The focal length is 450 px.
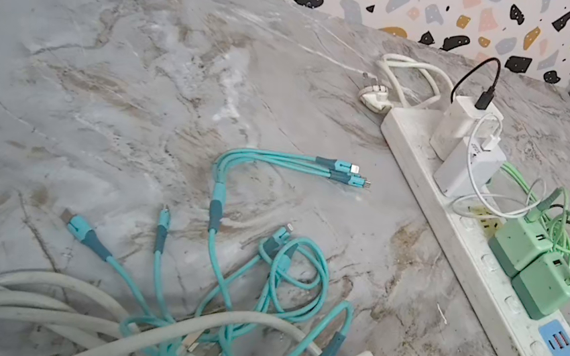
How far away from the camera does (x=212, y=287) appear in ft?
1.064

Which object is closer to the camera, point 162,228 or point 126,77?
point 162,228

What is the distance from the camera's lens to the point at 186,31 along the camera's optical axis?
0.478 m

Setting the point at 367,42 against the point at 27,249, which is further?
the point at 367,42

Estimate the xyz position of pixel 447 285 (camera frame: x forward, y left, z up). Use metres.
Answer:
(0.385, -0.147, -0.093)

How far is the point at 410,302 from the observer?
361 mm

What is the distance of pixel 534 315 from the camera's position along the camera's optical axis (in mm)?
347

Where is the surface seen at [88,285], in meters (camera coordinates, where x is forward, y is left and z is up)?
(0.291, 0.105, -0.059)

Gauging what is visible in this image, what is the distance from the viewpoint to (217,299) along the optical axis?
0.320 metres

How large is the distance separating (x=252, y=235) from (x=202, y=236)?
0.035m

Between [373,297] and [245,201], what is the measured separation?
0.407ft

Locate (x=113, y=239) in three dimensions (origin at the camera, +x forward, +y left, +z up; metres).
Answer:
(0.327, 0.103, -0.038)

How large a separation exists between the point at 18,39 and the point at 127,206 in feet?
0.502

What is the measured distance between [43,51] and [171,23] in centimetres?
11.2

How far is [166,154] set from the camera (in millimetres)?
381

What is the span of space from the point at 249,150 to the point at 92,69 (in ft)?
0.417

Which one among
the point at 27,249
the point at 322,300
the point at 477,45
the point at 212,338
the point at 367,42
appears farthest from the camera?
the point at 477,45

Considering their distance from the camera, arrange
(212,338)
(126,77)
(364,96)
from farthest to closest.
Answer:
(364,96), (126,77), (212,338)

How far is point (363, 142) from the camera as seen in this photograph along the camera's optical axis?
46.7 cm

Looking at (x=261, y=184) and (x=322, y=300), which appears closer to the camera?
(x=322, y=300)

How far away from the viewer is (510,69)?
2.433 feet

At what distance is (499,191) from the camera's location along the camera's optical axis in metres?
0.499

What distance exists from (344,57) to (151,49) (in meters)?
0.209
